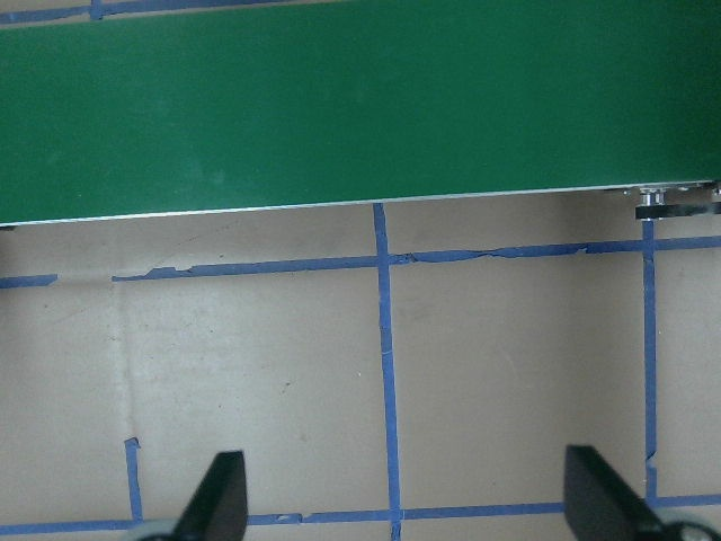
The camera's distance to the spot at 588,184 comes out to 405 mm.
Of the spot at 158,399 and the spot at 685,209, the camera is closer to the spot at 685,209.
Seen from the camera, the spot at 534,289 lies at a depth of 479 mm.
